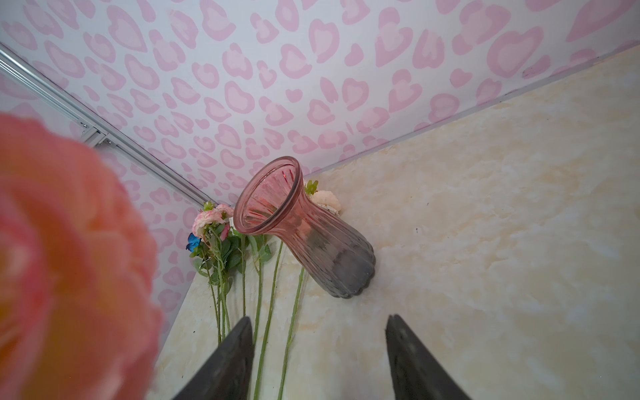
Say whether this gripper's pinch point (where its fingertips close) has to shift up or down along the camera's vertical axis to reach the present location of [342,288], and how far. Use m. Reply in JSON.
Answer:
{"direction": "down", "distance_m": 0.070}

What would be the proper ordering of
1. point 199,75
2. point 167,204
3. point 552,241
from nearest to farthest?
point 552,241 → point 199,75 → point 167,204

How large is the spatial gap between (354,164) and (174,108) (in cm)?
46.9

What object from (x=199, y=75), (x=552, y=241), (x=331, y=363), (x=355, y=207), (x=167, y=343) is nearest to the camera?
(x=552, y=241)

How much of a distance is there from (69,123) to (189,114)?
310 mm

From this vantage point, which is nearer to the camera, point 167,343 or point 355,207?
point 355,207

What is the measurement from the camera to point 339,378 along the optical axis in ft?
1.001

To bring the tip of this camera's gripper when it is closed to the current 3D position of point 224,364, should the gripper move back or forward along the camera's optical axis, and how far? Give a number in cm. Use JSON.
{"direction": "back", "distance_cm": 2.6}

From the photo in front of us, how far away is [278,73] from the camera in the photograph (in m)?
0.463

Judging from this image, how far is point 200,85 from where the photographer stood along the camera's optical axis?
0.509 meters

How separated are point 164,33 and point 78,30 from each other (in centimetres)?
18.9

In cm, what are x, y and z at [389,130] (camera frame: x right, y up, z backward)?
(16.6, 15.2, -51.7)

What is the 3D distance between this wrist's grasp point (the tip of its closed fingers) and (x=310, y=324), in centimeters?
31.4

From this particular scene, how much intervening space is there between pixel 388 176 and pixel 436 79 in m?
0.191

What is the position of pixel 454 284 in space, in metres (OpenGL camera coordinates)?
(0.177, -0.102, -0.290)

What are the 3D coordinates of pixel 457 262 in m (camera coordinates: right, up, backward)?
(0.188, -0.078, -0.302)

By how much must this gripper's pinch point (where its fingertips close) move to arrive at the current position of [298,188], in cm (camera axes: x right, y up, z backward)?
(-1.9, 6.2, -13.5)

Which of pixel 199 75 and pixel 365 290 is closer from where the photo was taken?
pixel 365 290

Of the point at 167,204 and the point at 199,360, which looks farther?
the point at 167,204

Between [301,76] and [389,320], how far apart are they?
470 millimetres

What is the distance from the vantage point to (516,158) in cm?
33.4

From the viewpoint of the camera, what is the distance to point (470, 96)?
0.439 meters

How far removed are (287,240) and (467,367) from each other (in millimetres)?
235

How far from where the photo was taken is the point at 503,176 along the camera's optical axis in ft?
1.083

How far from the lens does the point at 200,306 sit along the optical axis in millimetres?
576

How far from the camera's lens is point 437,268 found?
1.022ft

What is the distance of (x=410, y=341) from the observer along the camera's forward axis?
77mm
